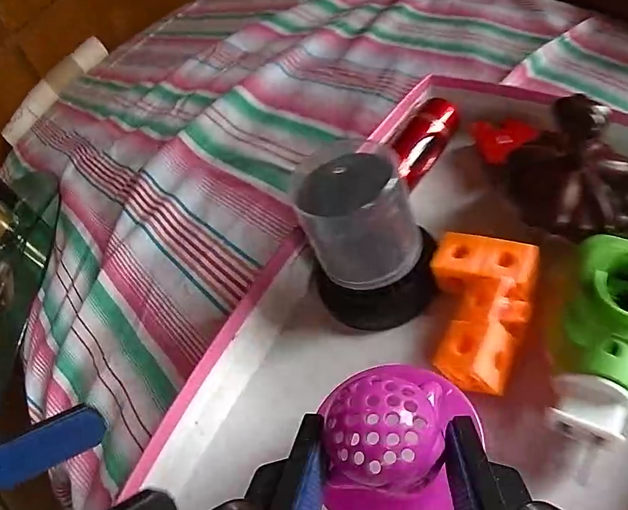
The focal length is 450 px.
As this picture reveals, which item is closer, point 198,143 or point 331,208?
point 331,208

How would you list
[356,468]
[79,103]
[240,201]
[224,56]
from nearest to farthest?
1. [356,468]
2. [240,201]
3. [224,56]
4. [79,103]

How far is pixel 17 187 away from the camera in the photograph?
50.4 cm

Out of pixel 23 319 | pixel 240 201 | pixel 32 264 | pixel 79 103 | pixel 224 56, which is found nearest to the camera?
pixel 240 201

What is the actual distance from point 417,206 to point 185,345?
0.140 meters

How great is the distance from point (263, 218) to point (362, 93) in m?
0.126

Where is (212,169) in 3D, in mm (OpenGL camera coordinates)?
(-76, 63, -321)

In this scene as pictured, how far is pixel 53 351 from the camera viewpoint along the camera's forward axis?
0.261 m

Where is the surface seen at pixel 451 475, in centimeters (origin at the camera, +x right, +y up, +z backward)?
(3.2, -5.3, -9.5)

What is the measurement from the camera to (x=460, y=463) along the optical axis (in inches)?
3.49

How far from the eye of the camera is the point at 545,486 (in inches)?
4.93

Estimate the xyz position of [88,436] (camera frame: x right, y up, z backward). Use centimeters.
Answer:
(-9.1, -6.6, -15.0)

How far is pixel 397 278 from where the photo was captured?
174mm

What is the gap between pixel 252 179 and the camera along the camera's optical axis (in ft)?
0.971

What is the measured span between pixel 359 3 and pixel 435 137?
0.978 feet

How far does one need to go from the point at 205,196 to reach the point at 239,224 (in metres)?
0.050

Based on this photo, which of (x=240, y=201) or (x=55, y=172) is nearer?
(x=240, y=201)

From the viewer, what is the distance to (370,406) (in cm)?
10.1

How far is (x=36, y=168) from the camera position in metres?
0.509

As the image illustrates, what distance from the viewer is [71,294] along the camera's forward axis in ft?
0.951

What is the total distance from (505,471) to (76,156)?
19.91 inches

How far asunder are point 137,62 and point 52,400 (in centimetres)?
53.5

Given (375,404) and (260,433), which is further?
(260,433)
